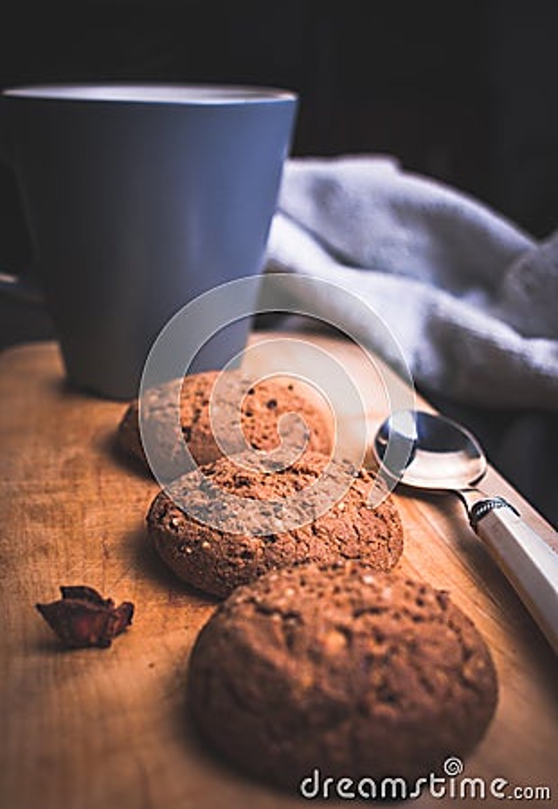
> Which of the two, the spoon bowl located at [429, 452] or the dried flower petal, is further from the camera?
The spoon bowl
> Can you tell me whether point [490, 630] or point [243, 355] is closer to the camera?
Point [490, 630]
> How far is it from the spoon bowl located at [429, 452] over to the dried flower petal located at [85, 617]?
13.3cm
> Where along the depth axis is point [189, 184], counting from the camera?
43.7cm
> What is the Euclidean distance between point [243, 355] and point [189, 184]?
8.1cm
